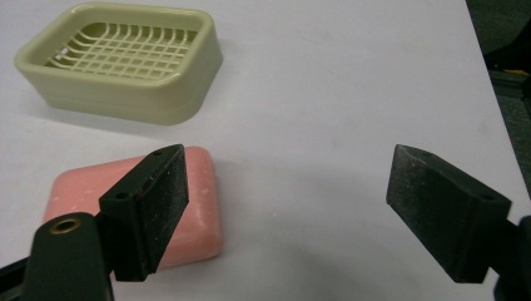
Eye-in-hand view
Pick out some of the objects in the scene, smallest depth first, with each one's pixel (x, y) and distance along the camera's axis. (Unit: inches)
pink soap bar: [198, 236]; 4.6 in
green plastic soap dish: [148, 64]; 7.8 in

